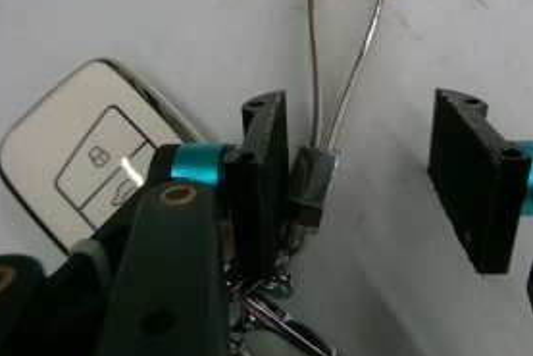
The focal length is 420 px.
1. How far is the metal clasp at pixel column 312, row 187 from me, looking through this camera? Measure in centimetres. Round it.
9cm
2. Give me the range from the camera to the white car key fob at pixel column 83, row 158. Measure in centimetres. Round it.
11cm
